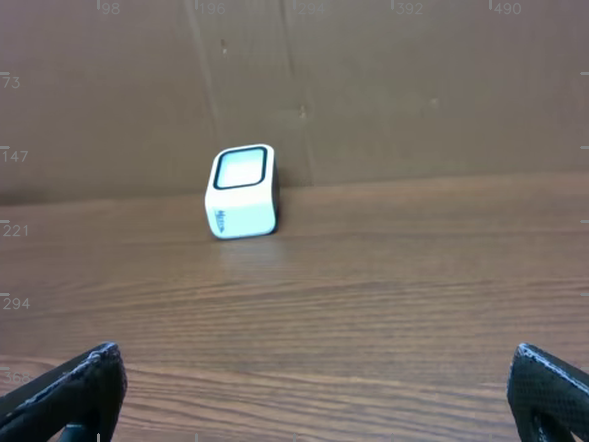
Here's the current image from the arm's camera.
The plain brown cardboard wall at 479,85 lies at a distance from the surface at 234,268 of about 40.8 cm.
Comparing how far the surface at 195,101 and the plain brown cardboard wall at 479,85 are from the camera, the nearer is the plain brown cardboard wall at 479,85.
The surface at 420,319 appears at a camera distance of 35.0 cm.
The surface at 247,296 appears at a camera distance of 42.7 cm.
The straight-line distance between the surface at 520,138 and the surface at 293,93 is 33.6 cm.
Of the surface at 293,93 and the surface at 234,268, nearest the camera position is the surface at 234,268.
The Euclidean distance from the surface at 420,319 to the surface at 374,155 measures 32.8 cm.
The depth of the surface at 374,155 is 61.6 cm.
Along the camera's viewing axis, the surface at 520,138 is 54.9 cm out.
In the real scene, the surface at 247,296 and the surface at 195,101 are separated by 36.8 cm, point to point.
